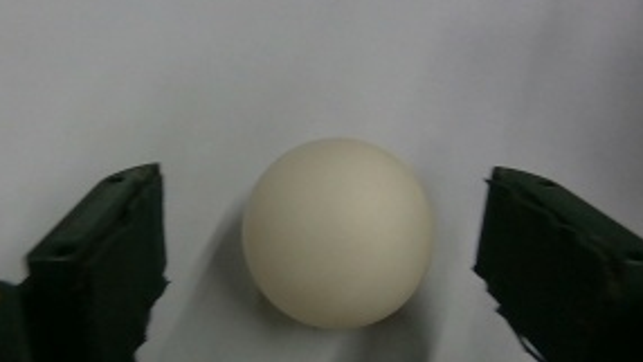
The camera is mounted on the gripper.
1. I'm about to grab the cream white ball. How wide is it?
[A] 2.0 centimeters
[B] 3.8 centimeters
[B] 3.8 centimeters
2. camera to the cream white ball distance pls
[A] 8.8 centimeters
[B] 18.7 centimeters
[A] 8.8 centimeters
